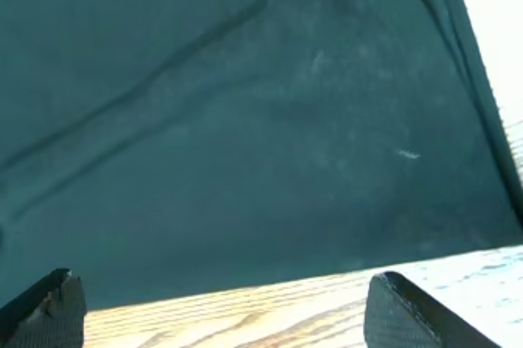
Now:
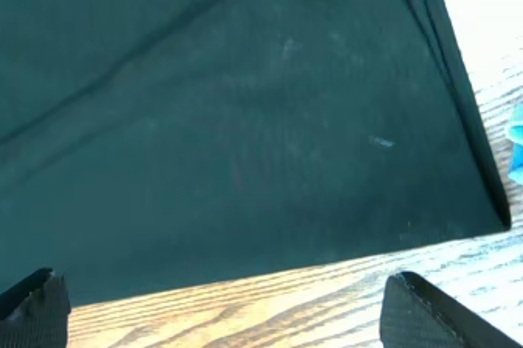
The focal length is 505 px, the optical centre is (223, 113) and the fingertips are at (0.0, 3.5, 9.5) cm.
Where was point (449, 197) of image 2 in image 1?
[472, 209]
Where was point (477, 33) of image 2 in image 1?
[503, 51]
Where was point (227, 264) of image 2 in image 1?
[249, 272]
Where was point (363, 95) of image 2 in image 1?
[390, 108]
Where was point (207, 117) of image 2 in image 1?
[237, 128]
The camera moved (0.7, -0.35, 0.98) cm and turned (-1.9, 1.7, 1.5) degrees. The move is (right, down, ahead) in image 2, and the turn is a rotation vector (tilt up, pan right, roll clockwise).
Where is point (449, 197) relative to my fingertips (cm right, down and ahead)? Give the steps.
In image 1: (472, 209)
Lens distortion: small
Corrected for the turn = (472, 209) rotated by (1.9, -1.7, -1.5) degrees = (454, 184)
Disparity in y = 184 − 197 = -13 px
Pixels from centre = 184 − 113 = 71 px
Depth = (focal length × move down − pixels from centre × move ahead) / disparity = (505 × (-0.35) − 71 × 0.98) / (-13) = (-176.75 − 69.58) / (-13) = -246.33 / (-13) = 18.9 cm
Right of the camera = (x − centre x) × depth / focal length = (449 − 223) × 18.9 / 505 = 8.5 cm
Down from the camera = (y − centre y) × depth / focal length = (197 − 113) × 18.9 / 505 = 3.1 cm
From the fingertips = (right, down, depth) − fingertips = (8.5, 3.1, 18.9) − (0.0, 3.5, 9.5) = (8.5, -0.4, 9.4) cm
Is that point where the fingertips would close? no
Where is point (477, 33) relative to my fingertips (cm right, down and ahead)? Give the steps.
In image 1: (503, 51)
Lens distortion: small
Corrected for the turn = (503, 51) rotated by (1.9, -1.7, -1.5) degrees = (483, 28)
Disparity in x = 483 − 477 = 6 px, too small to triangulate
Depth ≈ 19.1 cm
Right of the camera = (x − centre x) × depth / focal length = (477 − 223) × 19.1 / 505 = 9.6 cm
Down from the camera = (y − centre y) × depth / focal length = (33 − 113) × 19.1 / 505 = -3.0 cm
From the fingertips = (right, down, depth) − fingertips = (9.6, -3.0, 19.1) − (0.0, 3.5, 9.5) = (9.6, -6.5, 9.6) cm
Is that point where the fingertips would close? no
